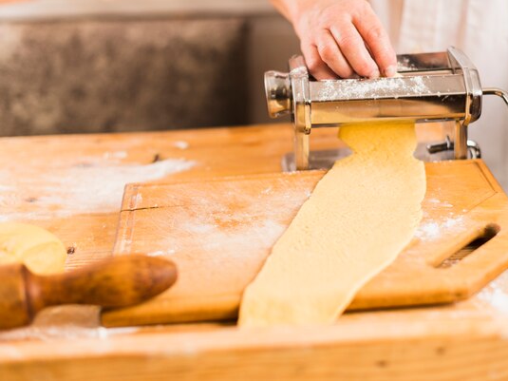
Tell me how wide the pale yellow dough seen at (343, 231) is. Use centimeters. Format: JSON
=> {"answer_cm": 9.5}
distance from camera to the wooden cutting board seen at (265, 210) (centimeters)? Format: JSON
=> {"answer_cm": 92.0}
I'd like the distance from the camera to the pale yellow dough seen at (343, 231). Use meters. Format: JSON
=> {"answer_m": 0.865}
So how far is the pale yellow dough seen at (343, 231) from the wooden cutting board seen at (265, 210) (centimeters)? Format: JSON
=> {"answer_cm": 9.3}
